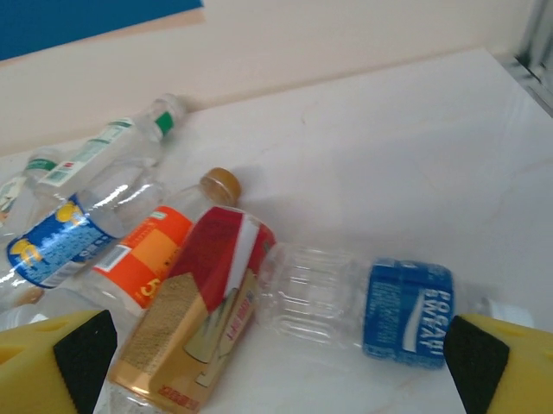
Tell me which way, left or right, the TCP should go for the white label at (x=95, y=146).
Answer:
left
Tell me which way, left or right, the TCP should go for the orange-label bottle.
Answer:
left
Along the approach axis only, how far from the fingertips to the orange-label bottle in centimetres? A rough figure will do.
Answer:
approx. 14 centimeters
